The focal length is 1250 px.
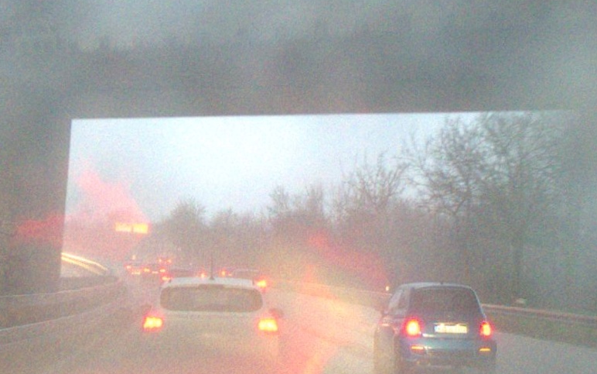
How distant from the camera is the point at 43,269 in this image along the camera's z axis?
91.8 ft

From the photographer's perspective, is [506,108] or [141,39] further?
[506,108]

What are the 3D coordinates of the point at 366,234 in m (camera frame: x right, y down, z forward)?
(1.04, 0.69, 19.13)

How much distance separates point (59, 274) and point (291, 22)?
37.9 ft

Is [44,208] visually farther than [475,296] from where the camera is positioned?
Yes

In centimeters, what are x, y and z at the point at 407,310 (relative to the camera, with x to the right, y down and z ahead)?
(169, 181, 1924)

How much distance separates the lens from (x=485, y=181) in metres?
19.3

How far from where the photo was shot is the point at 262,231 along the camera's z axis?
13719 millimetres

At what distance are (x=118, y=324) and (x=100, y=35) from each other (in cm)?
825

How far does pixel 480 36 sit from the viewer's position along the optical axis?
17.5m

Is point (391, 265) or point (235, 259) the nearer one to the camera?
point (235, 259)

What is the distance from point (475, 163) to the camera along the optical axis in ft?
63.6

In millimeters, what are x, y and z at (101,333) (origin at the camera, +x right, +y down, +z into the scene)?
(-2151, 1523, 13519)

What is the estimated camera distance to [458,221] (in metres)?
19.3

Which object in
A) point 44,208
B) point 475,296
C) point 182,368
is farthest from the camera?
point 44,208

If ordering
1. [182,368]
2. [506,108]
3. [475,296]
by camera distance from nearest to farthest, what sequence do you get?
1. [182,368]
2. [475,296]
3. [506,108]

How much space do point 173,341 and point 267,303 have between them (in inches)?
43.7

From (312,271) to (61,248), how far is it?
15406 mm

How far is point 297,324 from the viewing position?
1365cm

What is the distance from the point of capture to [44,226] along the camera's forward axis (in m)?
27.9

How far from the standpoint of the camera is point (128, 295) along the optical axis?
13.5 m

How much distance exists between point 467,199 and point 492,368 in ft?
8.23

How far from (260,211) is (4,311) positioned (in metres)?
10.7
